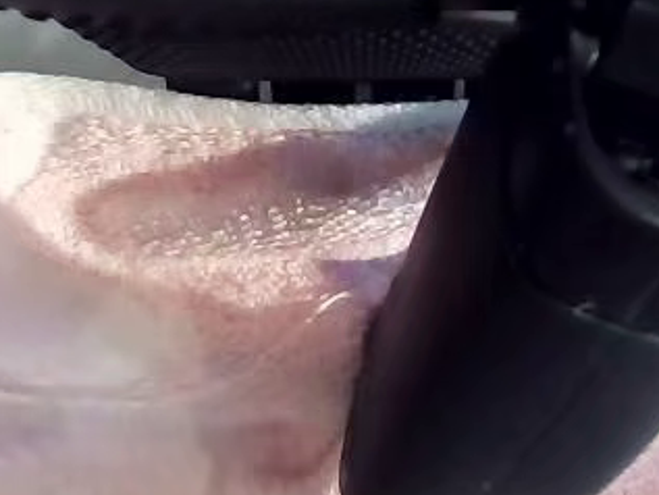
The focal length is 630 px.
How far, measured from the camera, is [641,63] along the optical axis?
0.049m

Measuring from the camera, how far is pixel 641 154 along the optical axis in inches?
1.93

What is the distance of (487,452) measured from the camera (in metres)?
0.065

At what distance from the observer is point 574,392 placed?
2.27 inches

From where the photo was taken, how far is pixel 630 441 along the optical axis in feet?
0.194

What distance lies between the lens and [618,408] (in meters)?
0.057

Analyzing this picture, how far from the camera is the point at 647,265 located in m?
0.049

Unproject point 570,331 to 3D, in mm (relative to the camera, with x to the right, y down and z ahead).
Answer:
(22, 8, 56)

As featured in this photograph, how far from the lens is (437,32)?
60mm

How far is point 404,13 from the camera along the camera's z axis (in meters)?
0.057
